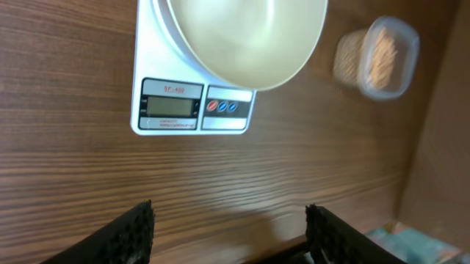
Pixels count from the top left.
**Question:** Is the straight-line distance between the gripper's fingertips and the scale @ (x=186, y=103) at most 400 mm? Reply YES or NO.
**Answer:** YES

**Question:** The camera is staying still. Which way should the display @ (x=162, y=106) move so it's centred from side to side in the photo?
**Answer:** Right

